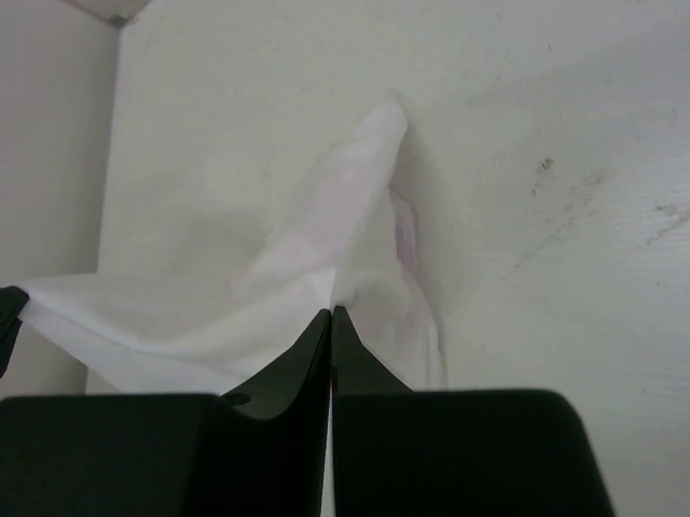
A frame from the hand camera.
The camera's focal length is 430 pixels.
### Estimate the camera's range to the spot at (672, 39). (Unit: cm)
approx. 23.4 cm

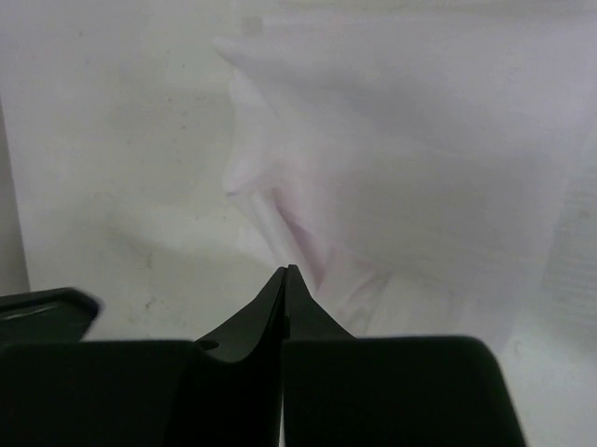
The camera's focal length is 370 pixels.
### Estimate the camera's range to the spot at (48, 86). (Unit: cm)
approx. 37.1 cm

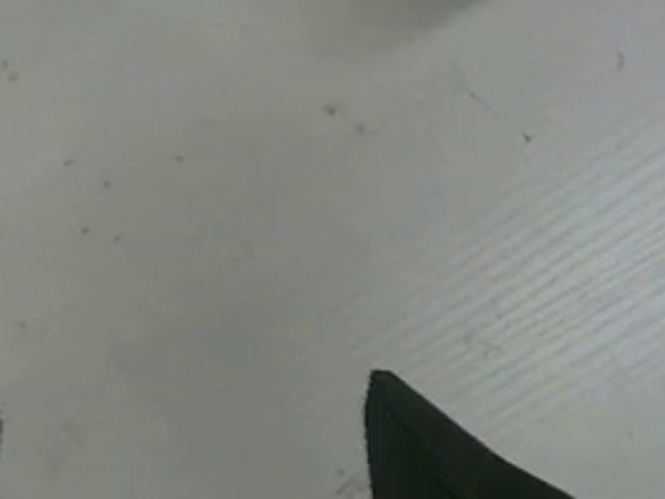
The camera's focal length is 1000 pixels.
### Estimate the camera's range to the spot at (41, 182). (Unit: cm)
approx. 38.4 cm

